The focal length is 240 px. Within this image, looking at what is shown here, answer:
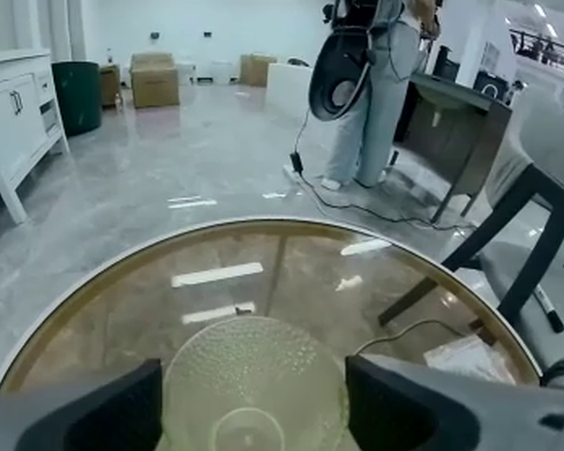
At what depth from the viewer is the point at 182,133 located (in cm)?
197.4

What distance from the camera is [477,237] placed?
42.7cm

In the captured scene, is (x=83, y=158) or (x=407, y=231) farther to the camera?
(x=83, y=158)

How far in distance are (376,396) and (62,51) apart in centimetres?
419.8

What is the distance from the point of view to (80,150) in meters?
1.545

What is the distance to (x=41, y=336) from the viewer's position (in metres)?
0.156

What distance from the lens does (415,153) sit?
1.715m

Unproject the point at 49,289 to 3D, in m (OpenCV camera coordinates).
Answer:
(-0.812, 0.214, 0.624)

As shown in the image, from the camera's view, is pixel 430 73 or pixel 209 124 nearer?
pixel 430 73

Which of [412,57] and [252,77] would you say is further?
[252,77]

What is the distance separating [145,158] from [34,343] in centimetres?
163.6

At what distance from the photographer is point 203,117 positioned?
2.453 metres

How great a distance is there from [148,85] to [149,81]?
4.4 cm

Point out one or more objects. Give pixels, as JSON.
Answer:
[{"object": "pale green dimpled plastic cup", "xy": [253, 417]}]

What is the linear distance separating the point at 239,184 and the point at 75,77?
1757 mm

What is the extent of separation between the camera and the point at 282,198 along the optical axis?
4.290 feet

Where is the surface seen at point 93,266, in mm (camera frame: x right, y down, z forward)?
(-693, 145, 744)

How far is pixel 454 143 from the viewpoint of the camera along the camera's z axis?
139.2 centimetres
